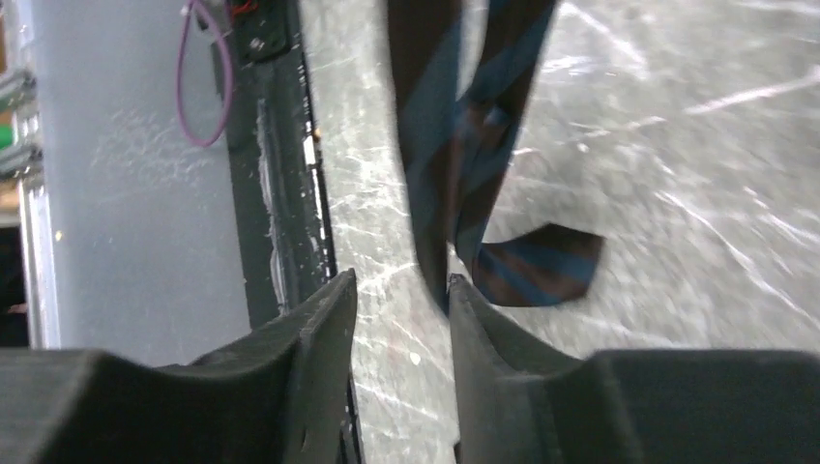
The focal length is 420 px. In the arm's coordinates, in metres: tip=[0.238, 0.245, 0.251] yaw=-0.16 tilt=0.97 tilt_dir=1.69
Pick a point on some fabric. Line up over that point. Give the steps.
Fabric: at (531, 271)
Where the gripper would land: (514, 262)
Error right in the picture ≈ 0.013 m
Error up in the picture ≈ -0.007 m
Picture right, in the arm's axes = (cos(yaw), sin(yaw)) = (cos(-0.16), sin(-0.16)) = (0.987, -0.159)
Picture up, in the arm's axes = (-sin(yaw), cos(yaw)) = (0.159, 0.987)
Move = error right · picture right + error up · picture up = 0.013 · (0.987, -0.159) + (-0.007) · (0.159, 0.987) = (0.012, -0.009) m
Target = tip + move = (0.238, 0.245) + (0.012, -0.009) = (0.250, 0.236) m
Length of the move = √(0.012² + (-0.009)²) = 0.015 m
Already lined up (within 0.02 m)? 0.015 < 0.02, so yes
